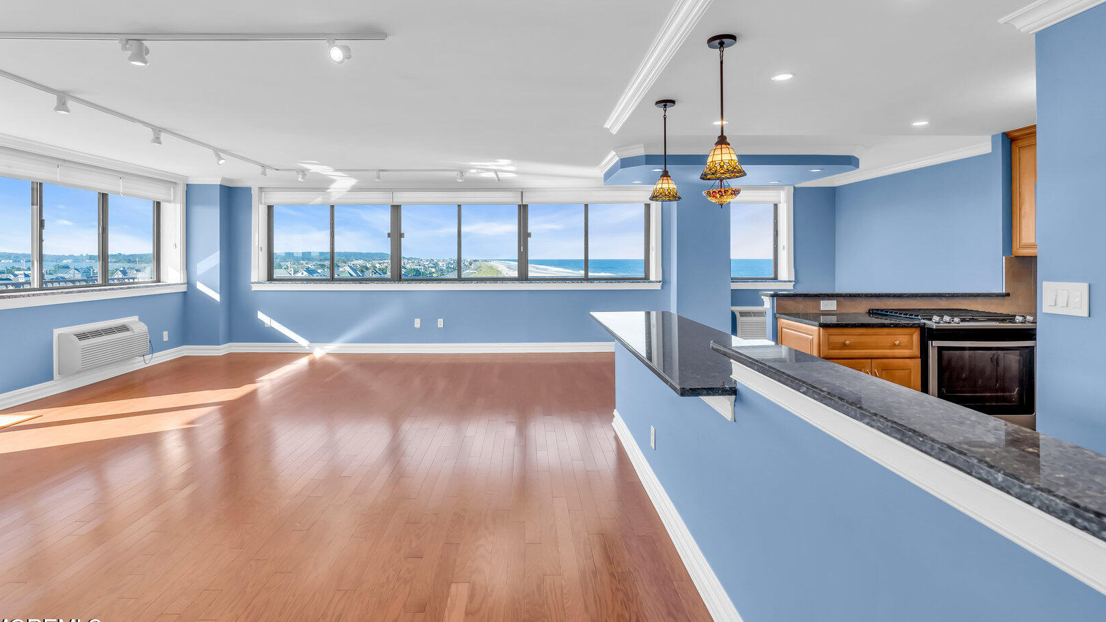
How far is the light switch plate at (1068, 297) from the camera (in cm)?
193.9
